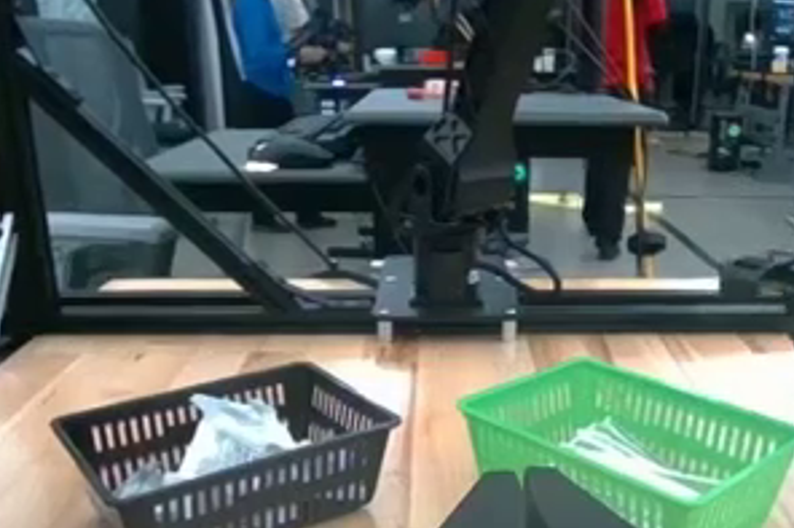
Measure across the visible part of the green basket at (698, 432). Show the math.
Real size ≈ 17.1 cm
Edges: (464, 399), (774, 503)
Size in pixels = √((774 - 464)² + (503 - 399)²) = 327 px
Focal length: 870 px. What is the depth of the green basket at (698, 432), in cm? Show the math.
Depth = focal length · real size / size in pixels = 870 · 17.1 / 327 = 45.5 cm
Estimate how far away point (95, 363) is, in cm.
70.1
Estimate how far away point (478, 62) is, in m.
0.663
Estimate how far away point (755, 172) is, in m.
4.208
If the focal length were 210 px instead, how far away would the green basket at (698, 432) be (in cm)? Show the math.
Depth = focal length · real size / size in pixels = 210 · 17.1 / 327 = 11.0 cm
